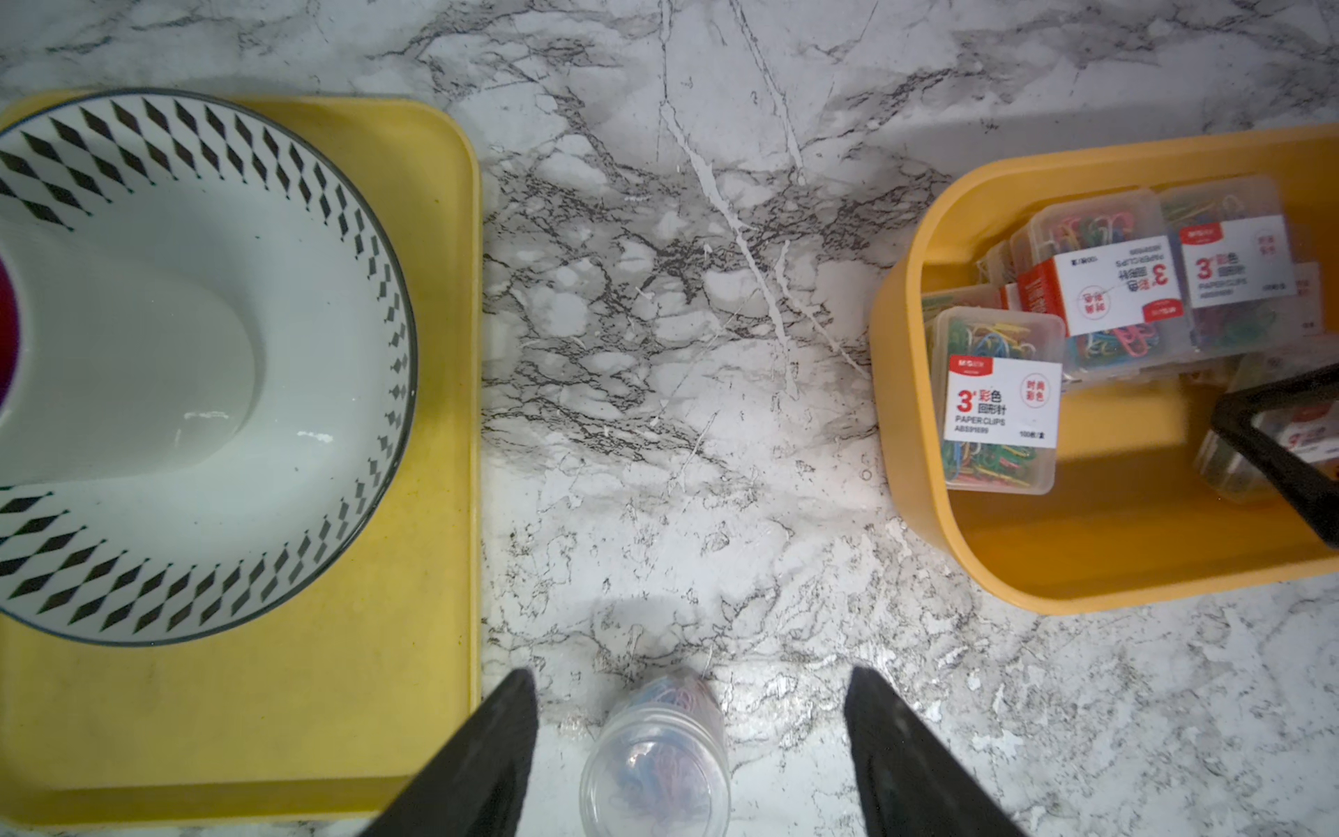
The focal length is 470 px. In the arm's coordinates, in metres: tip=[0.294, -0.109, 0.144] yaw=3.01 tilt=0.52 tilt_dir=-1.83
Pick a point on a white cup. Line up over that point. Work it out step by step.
White cup: pixel (127, 393)
Going straight down, the gripper lands at: (665, 550)
Offset right in the picture: about -0.182 m
Offset up in the picture: about 0.065 m
Picture right, in the arm's axes = (cos(yaw), sin(yaw)) = (cos(3.01), sin(3.01)) = (-0.991, 0.131)
Picture up, in the arm's axes = (-sin(yaw), cos(yaw)) = (-0.131, -0.991)
Move = offset right * picture right + offset up * picture up = -0.182 * (-0.991, 0.131) + 0.065 * (-0.131, -0.991) = (0.172, -0.088) m
Target = tip + move = (0.294, -0.109) + (0.172, -0.088) = (0.466, -0.197) m
Length of the move = sqrt(0.172^2 + (-0.088)^2) = 0.193 m
Already lined up (within 0.02 m)? 0.193 >= 0.02, so no
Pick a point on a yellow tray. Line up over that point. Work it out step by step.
Yellow tray: pixel (281, 719)
Going straight down, the gripper lands at: (665, 550)
Offset right in the picture: about -0.177 m
Offset up in the picture: about -0.069 m
Picture right, in the arm's axes = (cos(yaw), sin(yaw)) = (cos(3.01), sin(3.01)) = (-0.991, 0.131)
Picture up, in the arm's axes = (-sin(yaw), cos(yaw)) = (-0.131, -0.991)
Move = offset right * picture right + offset up * picture up = -0.177 * (-0.991, 0.131) + (-0.069) * (-0.131, -0.991) = (0.184, 0.045) m
Target = tip + move = (0.294, -0.109) + (0.184, 0.045) = (0.478, -0.064) m
Length of the move = sqrt(0.184^2 + 0.045^2) = 0.189 m
Already lined up (within 0.02 m)? 0.189 >= 0.02, so no
